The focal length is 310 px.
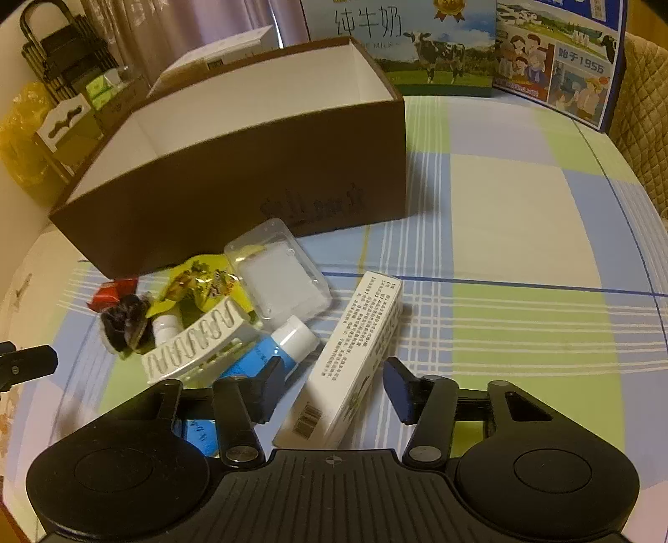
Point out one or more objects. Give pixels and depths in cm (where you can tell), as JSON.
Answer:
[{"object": "checked tablecloth", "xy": [522, 217], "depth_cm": 25.4}, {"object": "white carton", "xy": [355, 355], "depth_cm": 17.5}, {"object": "quilted chair", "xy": [643, 125]}]

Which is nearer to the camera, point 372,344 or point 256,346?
point 372,344

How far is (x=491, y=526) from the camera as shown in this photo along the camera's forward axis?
0.117ft

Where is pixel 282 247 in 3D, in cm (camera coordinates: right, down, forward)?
(-4.6, -3.7, 27.4)

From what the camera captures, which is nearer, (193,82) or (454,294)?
(454,294)

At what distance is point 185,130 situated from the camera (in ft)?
1.288

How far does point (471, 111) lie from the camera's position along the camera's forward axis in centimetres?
36.6

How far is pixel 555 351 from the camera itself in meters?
0.185

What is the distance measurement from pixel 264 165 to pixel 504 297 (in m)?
0.207

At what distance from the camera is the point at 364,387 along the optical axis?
0.188m

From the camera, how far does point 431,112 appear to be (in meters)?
0.373

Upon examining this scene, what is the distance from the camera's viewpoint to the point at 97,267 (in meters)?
0.278

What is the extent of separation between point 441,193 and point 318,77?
24.2 cm

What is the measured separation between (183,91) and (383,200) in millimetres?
337

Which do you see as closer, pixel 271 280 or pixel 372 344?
pixel 372 344

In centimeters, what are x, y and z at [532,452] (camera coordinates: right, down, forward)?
(4.3, 3.5, 5.1)

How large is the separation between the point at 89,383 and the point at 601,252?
521 mm

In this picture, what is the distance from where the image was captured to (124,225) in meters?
0.237
